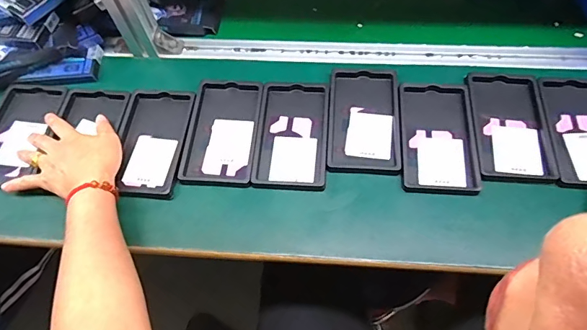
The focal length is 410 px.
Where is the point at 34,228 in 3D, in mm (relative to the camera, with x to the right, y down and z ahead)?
(-323, 79, 511)

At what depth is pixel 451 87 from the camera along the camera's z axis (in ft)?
1.845

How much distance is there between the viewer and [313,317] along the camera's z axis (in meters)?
0.640

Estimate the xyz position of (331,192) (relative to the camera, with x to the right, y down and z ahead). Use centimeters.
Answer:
(4.7, 3.4, 51.2)

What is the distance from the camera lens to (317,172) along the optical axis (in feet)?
1.691

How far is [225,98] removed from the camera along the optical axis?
58.3 centimetres

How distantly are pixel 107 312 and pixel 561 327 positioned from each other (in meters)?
0.380

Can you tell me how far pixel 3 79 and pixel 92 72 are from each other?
0.411 ft

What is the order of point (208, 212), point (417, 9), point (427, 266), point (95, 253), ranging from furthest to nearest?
point (417, 9), point (208, 212), point (427, 266), point (95, 253)

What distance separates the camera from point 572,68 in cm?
58.7

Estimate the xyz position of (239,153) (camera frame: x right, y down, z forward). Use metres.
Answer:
(-0.072, -0.015, 0.541)

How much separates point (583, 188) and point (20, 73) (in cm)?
76.9

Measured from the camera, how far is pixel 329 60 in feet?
2.022

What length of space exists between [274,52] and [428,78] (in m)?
0.232

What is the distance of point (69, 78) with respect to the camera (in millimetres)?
600

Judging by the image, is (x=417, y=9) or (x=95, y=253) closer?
(x=95, y=253)

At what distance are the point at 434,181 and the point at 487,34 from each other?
0.903ft

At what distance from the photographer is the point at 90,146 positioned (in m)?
0.505

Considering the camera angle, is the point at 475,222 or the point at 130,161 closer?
the point at 475,222

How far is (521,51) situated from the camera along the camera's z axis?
600 millimetres

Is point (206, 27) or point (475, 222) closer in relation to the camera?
point (475, 222)

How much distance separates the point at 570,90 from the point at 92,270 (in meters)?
0.624

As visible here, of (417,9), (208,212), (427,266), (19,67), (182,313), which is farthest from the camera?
(182,313)
